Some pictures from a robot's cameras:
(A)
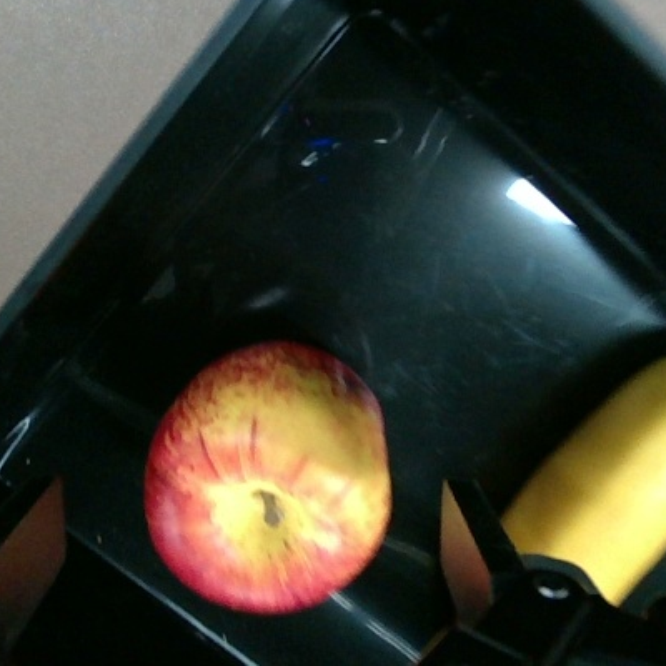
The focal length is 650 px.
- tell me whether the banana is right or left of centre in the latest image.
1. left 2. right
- 2
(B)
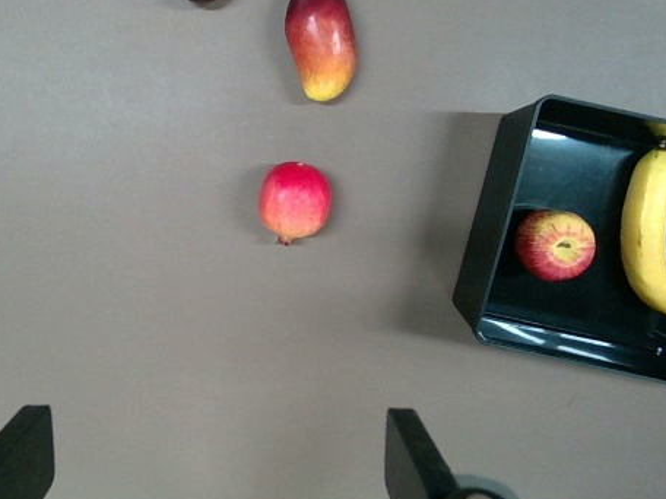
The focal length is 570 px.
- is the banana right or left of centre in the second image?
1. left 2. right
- 2
